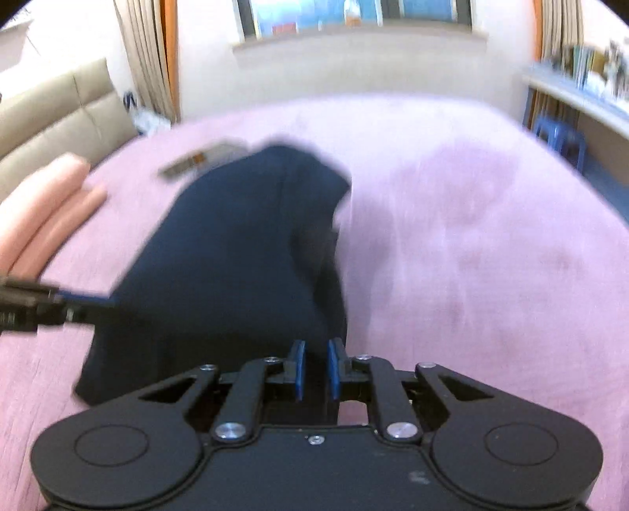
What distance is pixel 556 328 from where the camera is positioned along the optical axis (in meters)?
0.224

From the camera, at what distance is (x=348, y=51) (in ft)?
4.810

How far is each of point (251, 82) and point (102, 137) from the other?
41.92 inches

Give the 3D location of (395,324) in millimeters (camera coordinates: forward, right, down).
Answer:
(268, 75, 48)

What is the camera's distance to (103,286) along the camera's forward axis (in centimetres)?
38.8

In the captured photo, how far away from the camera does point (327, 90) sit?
1.660m

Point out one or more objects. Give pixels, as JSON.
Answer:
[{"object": "beige headboard", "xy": [63, 114]}, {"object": "rolled pink blanket", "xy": [43, 204]}]

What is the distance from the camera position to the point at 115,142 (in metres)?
1.271

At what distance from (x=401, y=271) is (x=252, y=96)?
197.1cm

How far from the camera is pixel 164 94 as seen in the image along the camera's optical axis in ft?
5.464

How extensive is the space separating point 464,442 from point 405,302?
239 millimetres

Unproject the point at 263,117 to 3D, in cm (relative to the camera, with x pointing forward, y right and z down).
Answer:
(100.0, -20.5, -61.1)

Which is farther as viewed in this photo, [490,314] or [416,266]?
[416,266]

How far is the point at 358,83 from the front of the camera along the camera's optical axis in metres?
1.598

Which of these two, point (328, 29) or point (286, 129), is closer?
point (286, 129)

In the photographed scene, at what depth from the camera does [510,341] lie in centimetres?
22.9

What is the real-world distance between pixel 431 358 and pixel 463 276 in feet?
0.372

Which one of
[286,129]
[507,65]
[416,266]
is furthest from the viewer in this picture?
[507,65]
